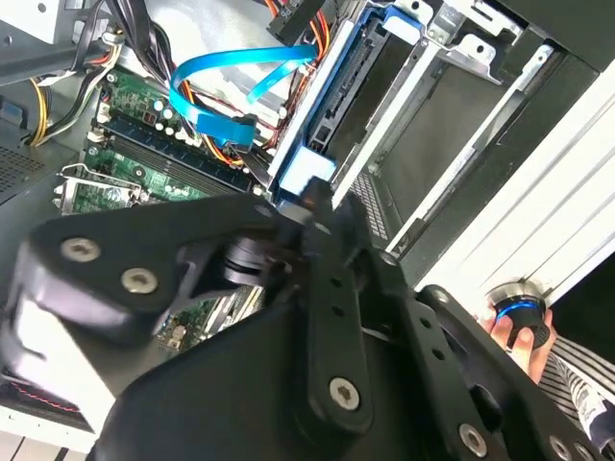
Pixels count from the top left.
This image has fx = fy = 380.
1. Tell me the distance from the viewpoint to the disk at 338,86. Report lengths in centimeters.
approximately 18.8 cm
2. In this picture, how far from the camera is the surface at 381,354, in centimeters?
approximately 8.7 cm
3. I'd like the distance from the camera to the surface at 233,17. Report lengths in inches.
approximately 12.0 in
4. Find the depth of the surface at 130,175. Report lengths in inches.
approximately 14.1 in
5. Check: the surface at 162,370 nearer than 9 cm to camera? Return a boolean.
true
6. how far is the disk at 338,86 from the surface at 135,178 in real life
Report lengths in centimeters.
approximately 24.7 cm
